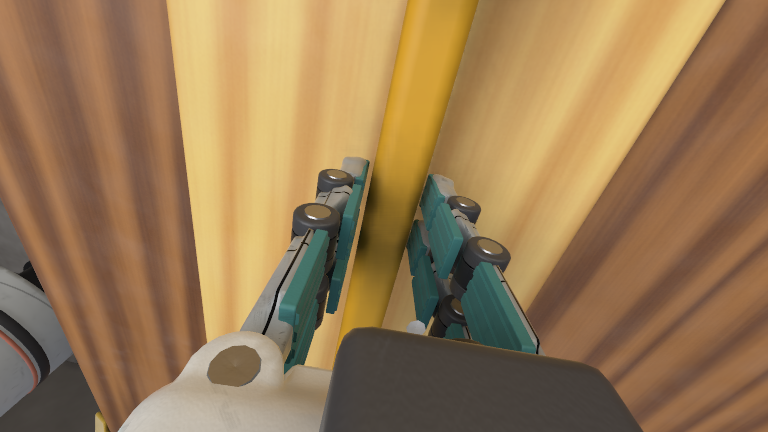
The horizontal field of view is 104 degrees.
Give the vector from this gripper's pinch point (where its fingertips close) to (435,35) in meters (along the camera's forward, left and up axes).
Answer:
(-0.038, -0.016, 0.071)

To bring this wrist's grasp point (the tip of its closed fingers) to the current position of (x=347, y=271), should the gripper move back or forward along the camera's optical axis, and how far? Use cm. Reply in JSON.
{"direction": "forward", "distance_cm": 9.3}

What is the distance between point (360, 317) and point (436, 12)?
15.6 cm

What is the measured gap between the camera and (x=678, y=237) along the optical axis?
0.755ft

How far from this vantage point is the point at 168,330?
35.5cm

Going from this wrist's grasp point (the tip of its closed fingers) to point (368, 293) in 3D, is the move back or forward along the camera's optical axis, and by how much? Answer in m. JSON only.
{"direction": "forward", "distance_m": 0.023}

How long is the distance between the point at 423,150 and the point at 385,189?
2.5 cm

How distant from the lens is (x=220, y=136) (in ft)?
0.66

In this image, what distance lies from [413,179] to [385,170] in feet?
0.04

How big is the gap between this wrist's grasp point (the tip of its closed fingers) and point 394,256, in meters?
0.02

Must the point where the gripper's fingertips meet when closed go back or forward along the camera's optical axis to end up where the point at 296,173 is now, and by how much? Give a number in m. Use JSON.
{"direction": "forward", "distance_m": 0.057}

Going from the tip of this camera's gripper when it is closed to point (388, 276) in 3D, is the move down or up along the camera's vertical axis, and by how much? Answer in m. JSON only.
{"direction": "down", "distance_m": 0.029}

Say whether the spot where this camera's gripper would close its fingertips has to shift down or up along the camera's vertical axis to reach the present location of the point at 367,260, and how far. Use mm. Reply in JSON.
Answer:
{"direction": "down", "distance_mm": 20}

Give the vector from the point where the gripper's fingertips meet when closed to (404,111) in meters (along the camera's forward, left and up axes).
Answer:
(-0.025, -0.006, 0.047)

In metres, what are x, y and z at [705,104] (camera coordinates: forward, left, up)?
(0.186, -0.199, 0.069)

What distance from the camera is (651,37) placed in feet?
0.49

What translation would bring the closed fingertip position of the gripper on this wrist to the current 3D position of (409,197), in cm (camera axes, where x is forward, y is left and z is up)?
(-0.6, -1.0, 1.3)

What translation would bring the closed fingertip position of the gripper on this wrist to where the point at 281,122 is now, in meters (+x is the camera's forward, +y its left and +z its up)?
(0.041, 0.067, 0.063)

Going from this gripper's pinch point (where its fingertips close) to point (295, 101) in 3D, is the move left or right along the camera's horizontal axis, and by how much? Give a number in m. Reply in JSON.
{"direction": "left", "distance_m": 0.056}

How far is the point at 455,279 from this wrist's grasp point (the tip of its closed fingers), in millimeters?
52
